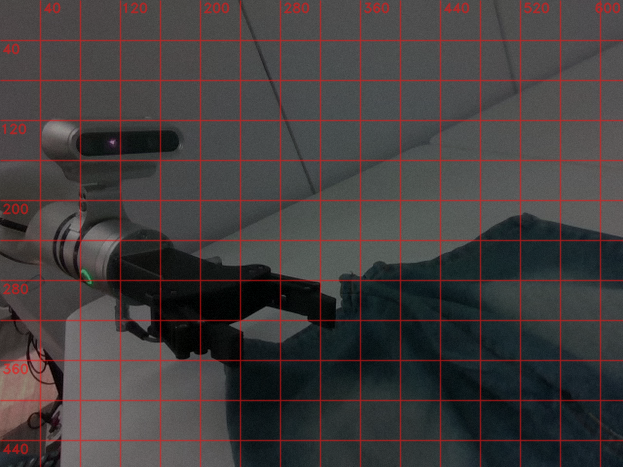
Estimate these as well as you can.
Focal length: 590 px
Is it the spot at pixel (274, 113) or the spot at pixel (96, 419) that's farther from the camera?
The spot at pixel (274, 113) is deeper.

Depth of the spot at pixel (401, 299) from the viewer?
476 mm from the camera.

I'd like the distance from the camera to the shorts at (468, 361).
Roughly 390 mm from the viewpoint.

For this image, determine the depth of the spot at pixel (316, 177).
Estimated at 917 mm.

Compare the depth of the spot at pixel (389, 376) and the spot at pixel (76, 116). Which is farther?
The spot at pixel (76, 116).

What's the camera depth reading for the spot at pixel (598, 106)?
About 796 mm.

